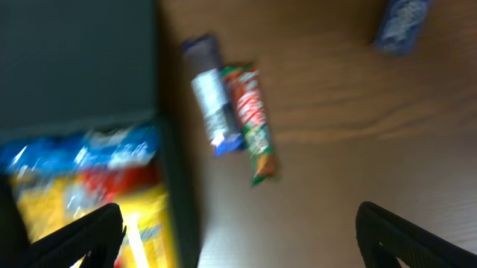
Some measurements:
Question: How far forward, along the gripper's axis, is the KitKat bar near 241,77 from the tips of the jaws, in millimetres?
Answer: about 211 mm

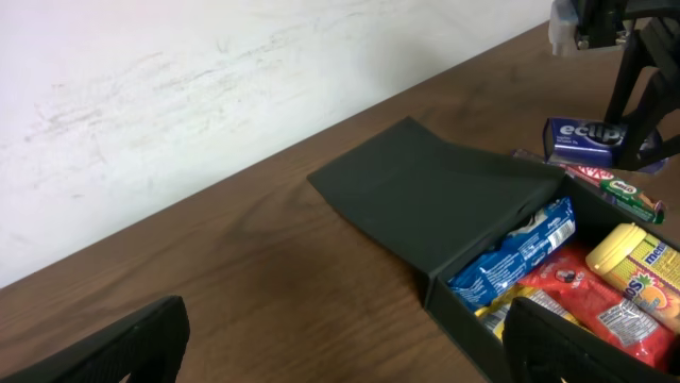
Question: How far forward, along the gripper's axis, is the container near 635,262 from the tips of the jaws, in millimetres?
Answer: about 172 mm

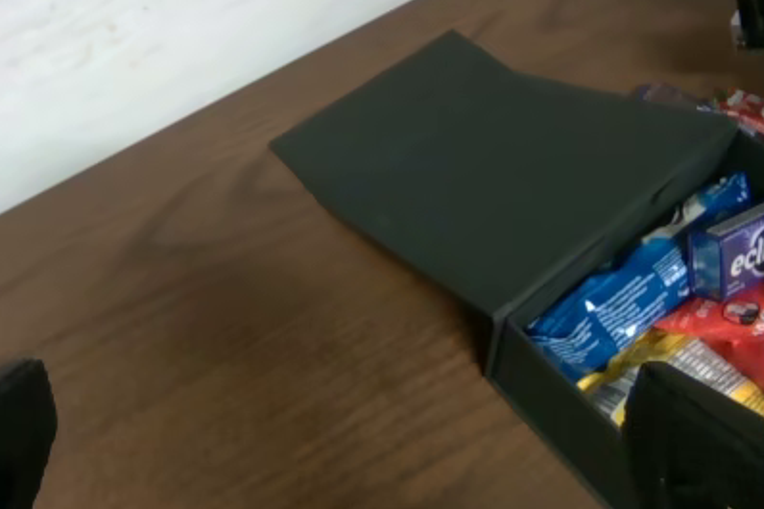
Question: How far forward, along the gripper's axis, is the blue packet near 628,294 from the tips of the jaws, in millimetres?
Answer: about 210 mm

